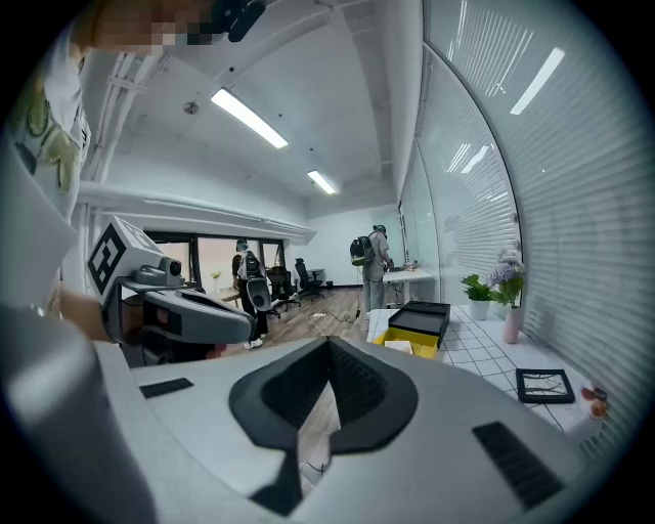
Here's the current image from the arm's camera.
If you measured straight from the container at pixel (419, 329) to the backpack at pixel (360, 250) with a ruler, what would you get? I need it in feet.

Around 5.6 feet

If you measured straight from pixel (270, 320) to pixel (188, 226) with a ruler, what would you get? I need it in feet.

Around 7.2 feet

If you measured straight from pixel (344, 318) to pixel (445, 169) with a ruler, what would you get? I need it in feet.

Around 8.3 feet

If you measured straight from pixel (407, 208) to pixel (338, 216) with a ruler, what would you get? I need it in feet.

Around 8.0 feet

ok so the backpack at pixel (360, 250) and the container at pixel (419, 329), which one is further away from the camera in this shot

The backpack

